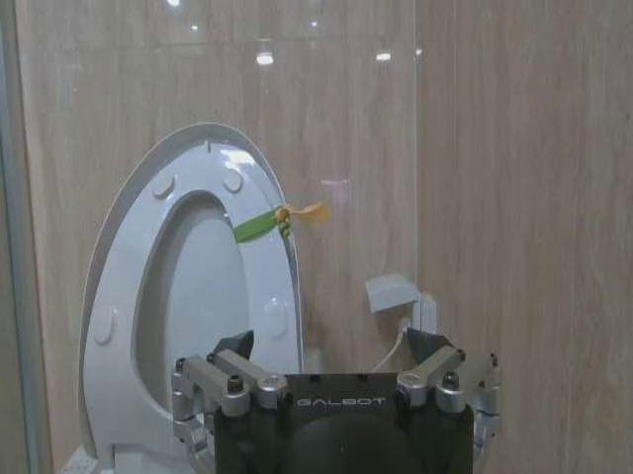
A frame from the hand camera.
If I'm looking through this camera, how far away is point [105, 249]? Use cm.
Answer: 58.0 cm or so.
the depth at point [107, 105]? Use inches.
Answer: Close to 33.7 in.
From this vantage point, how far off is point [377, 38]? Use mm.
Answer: Roughly 837 mm from the viewpoint.
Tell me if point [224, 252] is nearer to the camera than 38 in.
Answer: yes
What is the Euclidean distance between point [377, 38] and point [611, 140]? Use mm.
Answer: About 657 mm.
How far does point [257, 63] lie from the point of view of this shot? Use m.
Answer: It's 0.843 m away.
